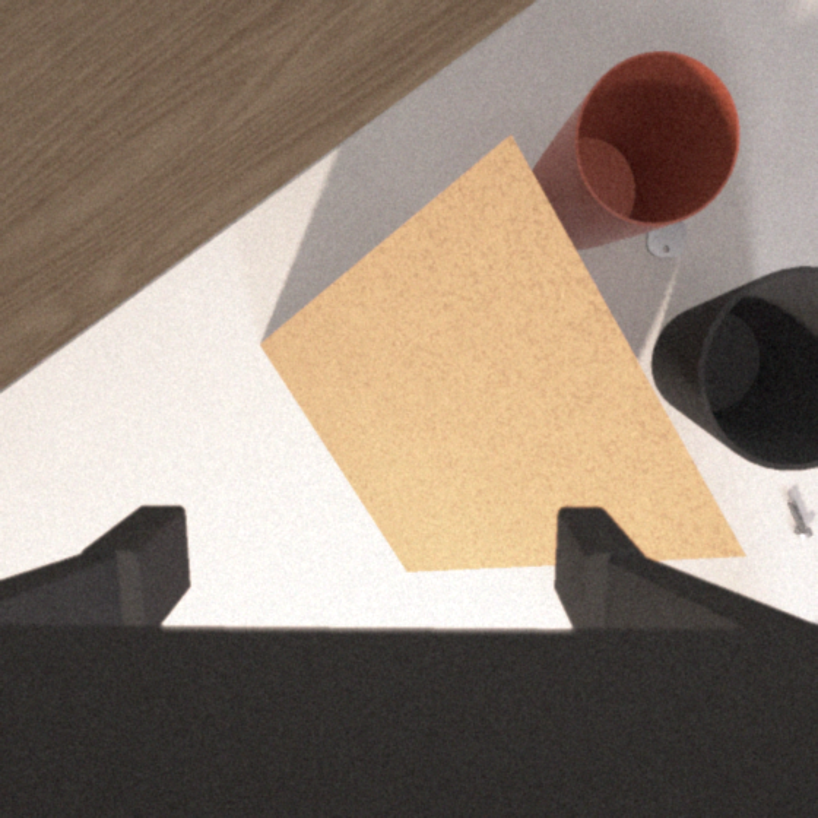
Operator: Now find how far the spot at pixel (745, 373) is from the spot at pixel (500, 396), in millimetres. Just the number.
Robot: 190
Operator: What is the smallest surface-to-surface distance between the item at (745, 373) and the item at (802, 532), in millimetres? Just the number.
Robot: 63
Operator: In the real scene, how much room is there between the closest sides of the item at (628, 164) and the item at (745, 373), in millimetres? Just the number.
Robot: 41
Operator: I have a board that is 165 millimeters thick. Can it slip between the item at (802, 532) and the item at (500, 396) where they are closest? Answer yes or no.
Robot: No
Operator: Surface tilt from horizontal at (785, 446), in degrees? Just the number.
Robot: 80
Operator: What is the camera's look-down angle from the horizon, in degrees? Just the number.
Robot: 82
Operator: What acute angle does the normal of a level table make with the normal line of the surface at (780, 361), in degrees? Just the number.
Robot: 80
